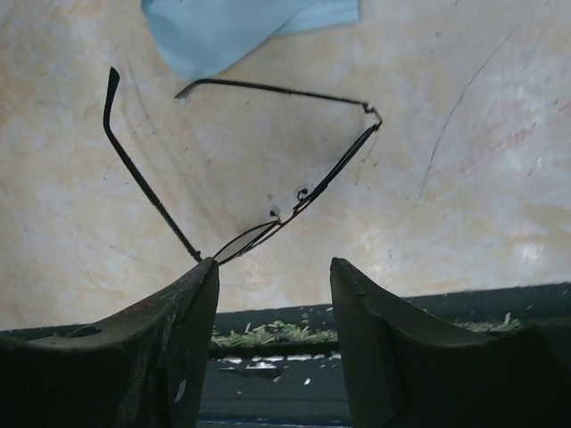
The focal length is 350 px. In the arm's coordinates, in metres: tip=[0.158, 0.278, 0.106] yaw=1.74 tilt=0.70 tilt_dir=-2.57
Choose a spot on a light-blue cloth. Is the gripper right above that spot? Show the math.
Light-blue cloth: pixel (201, 36)
Where the gripper would land: (322, 215)
Gap right in the picture ≈ -0.074 m
Gap up in the picture ≈ 0.112 m
Picture right, in the arm's axes = (cos(yaw), sin(yaw)) = (cos(1.74), sin(1.74)) = (-0.168, 0.986)
Picture up, in the arm's axes = (-sin(yaw), cos(yaw)) = (-0.986, -0.168)
Move = gap right · picture right + gap up · picture up = -0.074 · (-0.168, 0.986) + 0.112 · (-0.986, -0.168) = (-0.098, -0.092) m
Target = tip + move = (0.158, 0.278) + (-0.098, -0.092) = (0.060, 0.186) m
Distance to move = √((-0.098)² + (-0.092)²) = 0.134 m
Lined up (within 0.02 m)? 0.134 ≥ 0.02, so no
